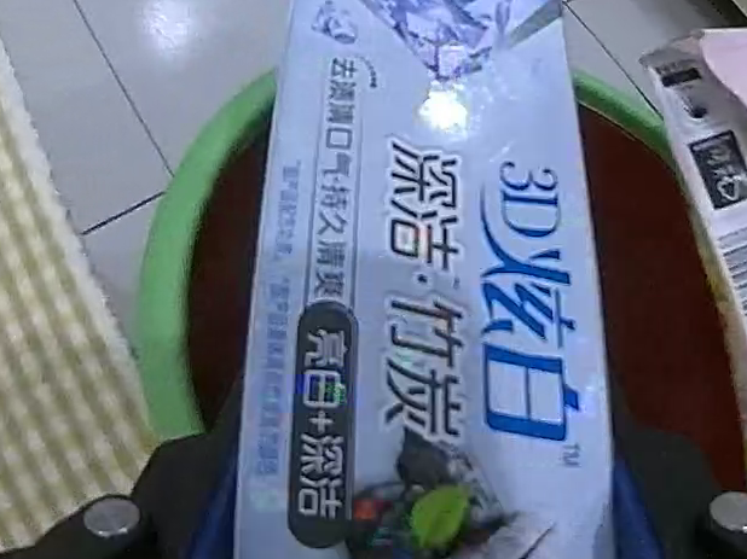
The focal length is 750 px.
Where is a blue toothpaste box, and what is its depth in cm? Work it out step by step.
Position in the image: (421, 274)
Opposite edges: (254, 277), (596, 263)
Size in pixels = sqrt((596 - 254)^2 + (277 - 263)^2) = 342 px
True size ≈ 4.4 cm
Distance = focal length * true size / size in pixels = 750 * 4.4 / 342 = 9.6 cm
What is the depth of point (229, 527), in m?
0.08
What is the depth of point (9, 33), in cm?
73.7
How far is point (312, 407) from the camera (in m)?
0.08
